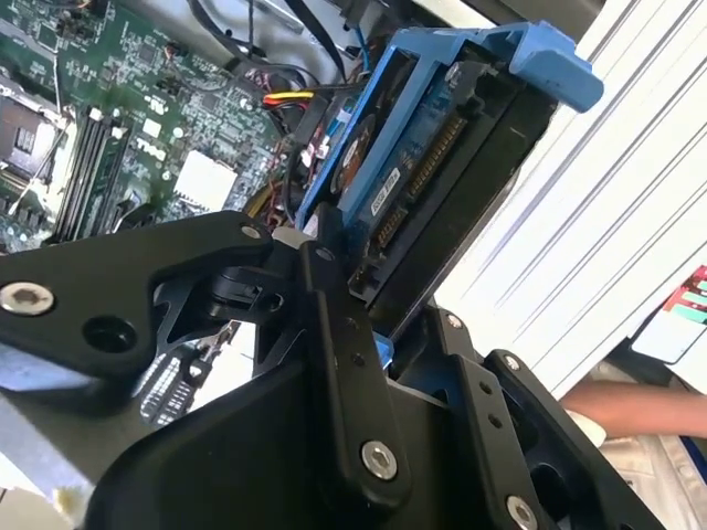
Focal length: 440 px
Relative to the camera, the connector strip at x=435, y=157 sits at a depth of 10.3 centimeters.
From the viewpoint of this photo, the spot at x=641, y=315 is 45.3 centimeters away.
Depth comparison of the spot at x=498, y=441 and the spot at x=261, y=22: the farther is the spot at x=261, y=22.
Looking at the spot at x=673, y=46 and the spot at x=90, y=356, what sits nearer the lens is the spot at x=90, y=356.
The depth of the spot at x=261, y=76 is 34.6 centimeters.
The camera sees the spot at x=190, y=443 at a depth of 6.0 centimeters.
